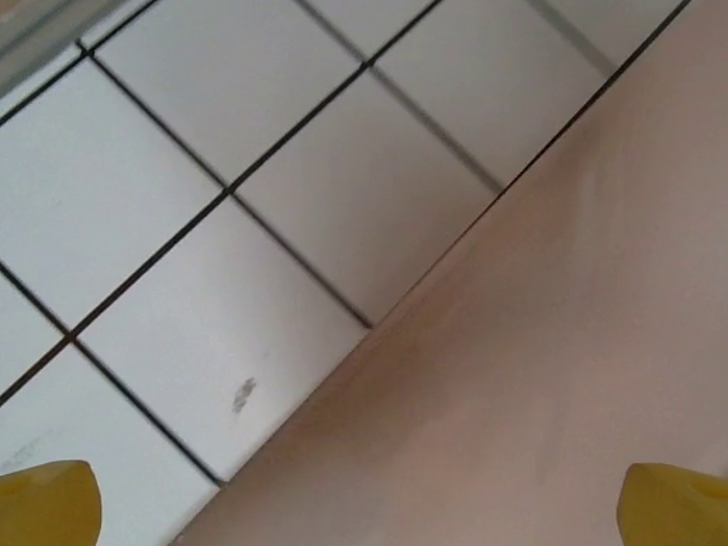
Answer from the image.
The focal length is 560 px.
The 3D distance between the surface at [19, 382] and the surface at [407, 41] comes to 0.26 meters.
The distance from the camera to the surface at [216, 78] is 0.28 meters.
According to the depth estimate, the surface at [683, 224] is 0.31 meters from the camera.
